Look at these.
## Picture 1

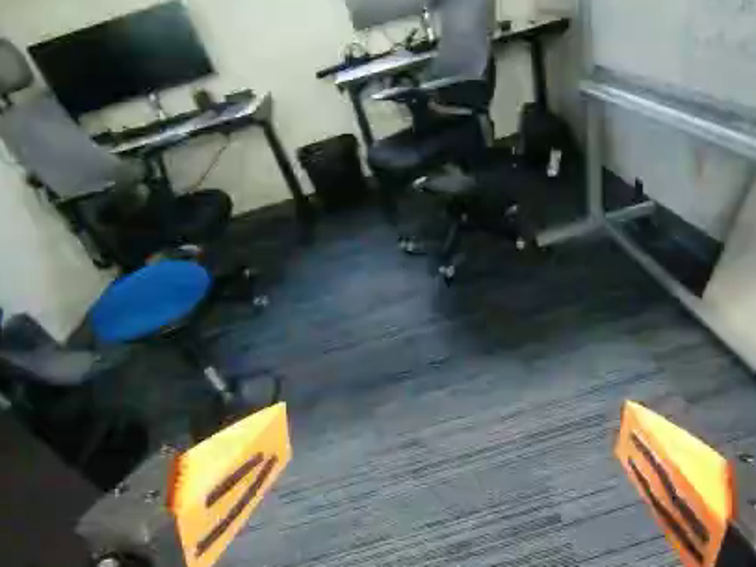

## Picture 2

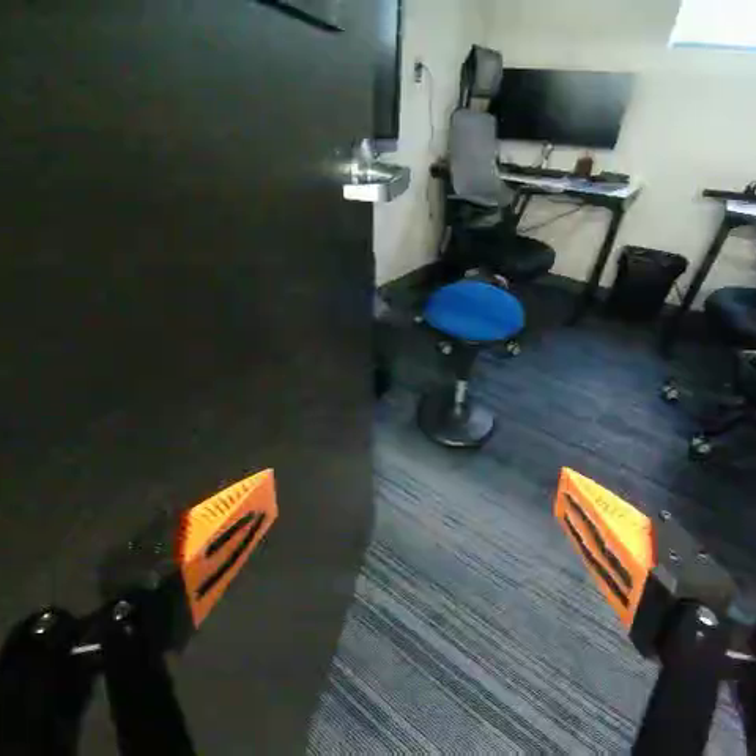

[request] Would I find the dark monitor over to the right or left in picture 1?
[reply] left
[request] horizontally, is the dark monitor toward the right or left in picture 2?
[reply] right
